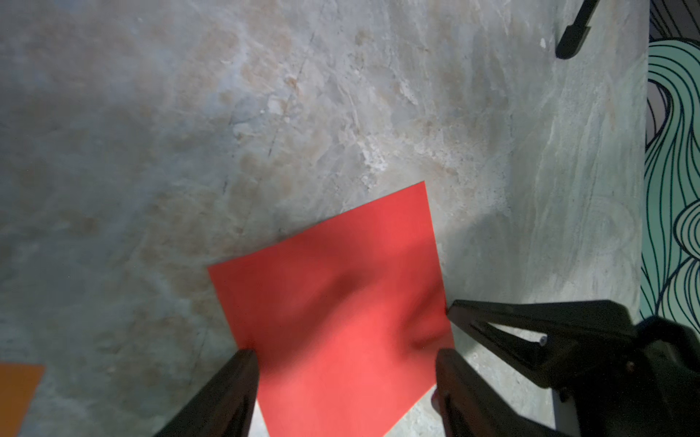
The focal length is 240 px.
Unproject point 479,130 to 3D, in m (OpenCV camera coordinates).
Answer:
(0.091, -0.058, 0.166)

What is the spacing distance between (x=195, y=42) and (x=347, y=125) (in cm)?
6.3

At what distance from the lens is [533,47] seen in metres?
0.193

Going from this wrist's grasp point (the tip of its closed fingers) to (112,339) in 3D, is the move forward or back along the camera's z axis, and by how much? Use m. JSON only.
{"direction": "back", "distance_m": 0.017}

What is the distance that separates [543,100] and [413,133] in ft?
0.508

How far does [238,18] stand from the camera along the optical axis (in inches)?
3.60

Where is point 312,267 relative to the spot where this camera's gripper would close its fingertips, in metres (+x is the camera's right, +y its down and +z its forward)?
(-0.015, -0.032, 0.015)

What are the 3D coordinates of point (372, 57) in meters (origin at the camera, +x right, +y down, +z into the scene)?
(0.013, -0.076, 0.121)

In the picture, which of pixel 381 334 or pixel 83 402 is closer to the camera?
pixel 83 402

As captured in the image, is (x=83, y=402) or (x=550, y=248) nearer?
(x=83, y=402)

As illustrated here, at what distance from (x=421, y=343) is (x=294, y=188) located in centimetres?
11.5

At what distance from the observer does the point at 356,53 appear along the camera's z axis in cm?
11.6

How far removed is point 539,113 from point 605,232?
213 mm

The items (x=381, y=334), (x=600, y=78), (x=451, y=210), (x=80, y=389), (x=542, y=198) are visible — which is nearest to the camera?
(x=80, y=389)

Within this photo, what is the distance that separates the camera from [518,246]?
202 millimetres

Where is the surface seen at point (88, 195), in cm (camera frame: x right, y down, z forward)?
(-7.8, -0.8, 7.4)

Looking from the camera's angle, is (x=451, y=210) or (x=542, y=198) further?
(x=542, y=198)

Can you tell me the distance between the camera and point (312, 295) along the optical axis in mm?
111

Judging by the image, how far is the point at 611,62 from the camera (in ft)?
0.913

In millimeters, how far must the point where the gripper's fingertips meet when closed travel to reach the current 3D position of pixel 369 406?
57

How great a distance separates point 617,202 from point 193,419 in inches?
18.76

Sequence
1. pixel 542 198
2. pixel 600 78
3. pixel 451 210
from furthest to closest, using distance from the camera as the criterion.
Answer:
pixel 600 78, pixel 542 198, pixel 451 210

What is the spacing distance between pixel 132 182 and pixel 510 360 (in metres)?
0.213

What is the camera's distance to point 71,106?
0.072 m

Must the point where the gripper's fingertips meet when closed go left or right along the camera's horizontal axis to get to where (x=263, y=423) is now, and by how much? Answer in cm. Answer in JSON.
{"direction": "left", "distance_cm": 3.5}

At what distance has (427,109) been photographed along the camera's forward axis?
14.1cm

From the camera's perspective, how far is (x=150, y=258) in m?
0.082
